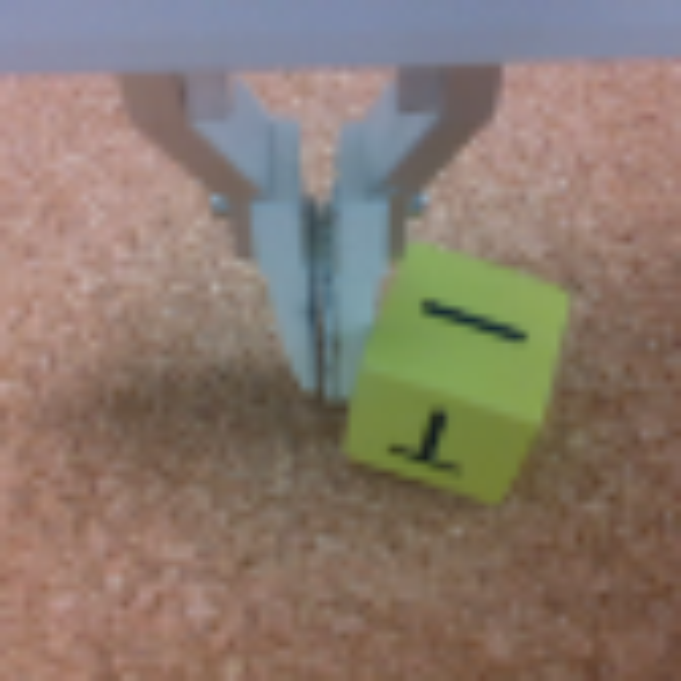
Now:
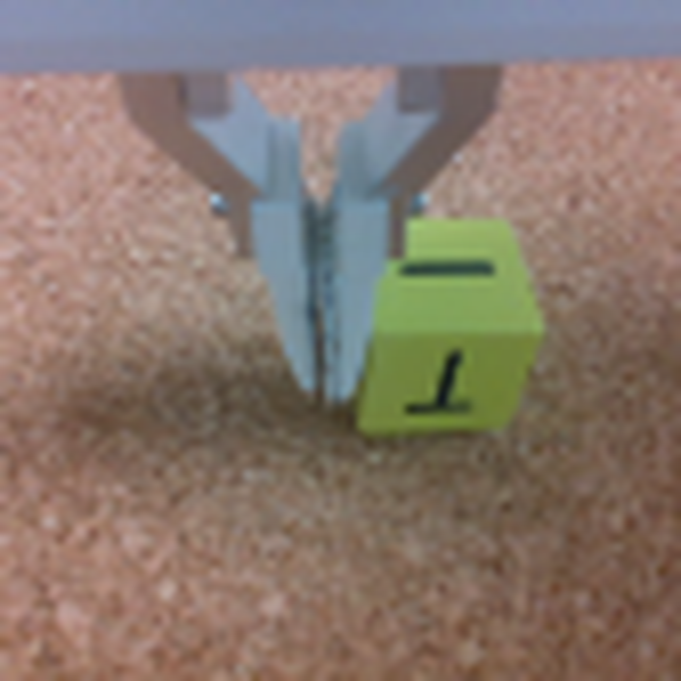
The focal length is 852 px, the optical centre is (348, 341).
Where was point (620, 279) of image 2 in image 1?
out of view
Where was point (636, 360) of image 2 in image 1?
out of view
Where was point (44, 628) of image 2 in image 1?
out of view
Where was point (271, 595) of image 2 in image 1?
out of view
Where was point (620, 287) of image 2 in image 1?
out of view
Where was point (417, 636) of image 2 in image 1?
out of view
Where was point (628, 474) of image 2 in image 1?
out of view
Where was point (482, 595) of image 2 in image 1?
out of view
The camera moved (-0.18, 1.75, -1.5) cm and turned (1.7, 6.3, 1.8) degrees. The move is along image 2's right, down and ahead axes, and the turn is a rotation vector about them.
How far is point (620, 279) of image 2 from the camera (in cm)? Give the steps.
In image 1: out of view, so can't triangulate
Depth ≈ 22.7 cm
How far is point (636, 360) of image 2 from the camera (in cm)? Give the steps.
In image 1: out of view, so can't triangulate
Depth ≈ 20.9 cm
